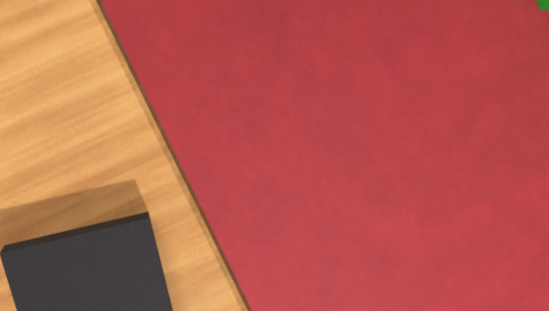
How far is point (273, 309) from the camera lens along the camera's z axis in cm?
119.7

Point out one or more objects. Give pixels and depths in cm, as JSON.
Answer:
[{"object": "tile", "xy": [87, 294], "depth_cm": 24.4}]

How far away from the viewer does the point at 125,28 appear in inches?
41.78

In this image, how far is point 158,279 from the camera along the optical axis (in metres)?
0.248

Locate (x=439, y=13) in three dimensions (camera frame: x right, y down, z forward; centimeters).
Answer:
(27.0, -23.2, 114.2)

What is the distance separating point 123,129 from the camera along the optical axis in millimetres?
244

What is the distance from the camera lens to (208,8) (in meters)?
1.077

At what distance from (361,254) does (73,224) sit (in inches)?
39.11

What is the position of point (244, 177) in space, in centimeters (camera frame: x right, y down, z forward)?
(-4.9, 3.6, 114.1)

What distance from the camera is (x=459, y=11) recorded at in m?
1.147

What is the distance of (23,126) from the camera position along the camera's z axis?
0.779 ft

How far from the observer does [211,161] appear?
1126 millimetres
